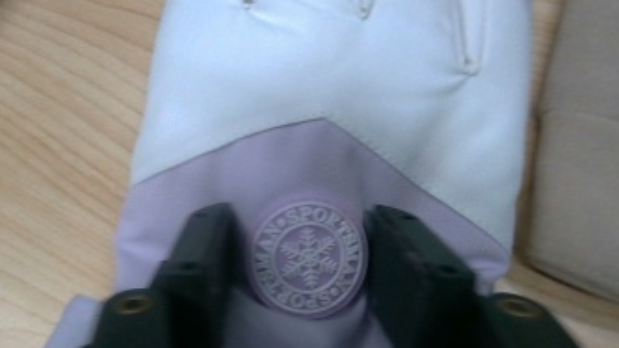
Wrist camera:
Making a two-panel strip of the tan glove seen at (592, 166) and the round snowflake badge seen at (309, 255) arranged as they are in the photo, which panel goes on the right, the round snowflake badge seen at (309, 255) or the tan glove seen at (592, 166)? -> The tan glove
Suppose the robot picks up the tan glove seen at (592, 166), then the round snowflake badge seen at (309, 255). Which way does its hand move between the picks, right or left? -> Left
